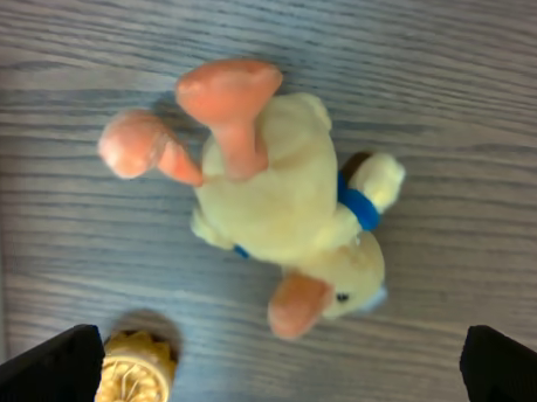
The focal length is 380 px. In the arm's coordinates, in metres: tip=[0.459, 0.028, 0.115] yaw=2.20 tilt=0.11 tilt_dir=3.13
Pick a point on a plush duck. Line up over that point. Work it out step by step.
Plush duck: pixel (288, 210)
Where the gripper would land: (266, 236)
Error right in the image ≈ 0.009 m
Error up in the image ≈ 0.012 m
Image right, in the arm's axes = (cos(yaw), sin(yaw)) = (cos(2.20), sin(2.20)) = (-0.589, 0.808)
Image up, in the arm's axes = (-sin(yaw), cos(yaw)) = (-0.808, -0.589)
Move = error right * image right + error up * image up = 0.009 * (-0.589, 0.808) + 0.012 * (-0.808, -0.589) = (-0.015, 0.000) m
Goal = tip + move = (0.459, 0.028) + (-0.015, 0.000) = (0.444, 0.028) m
Distance to move = sqrt((-0.015)^2 + 0.000^2) = 0.015 m
Lined up before moving (within 0.02 m)? 0.015 < 0.02, so yes
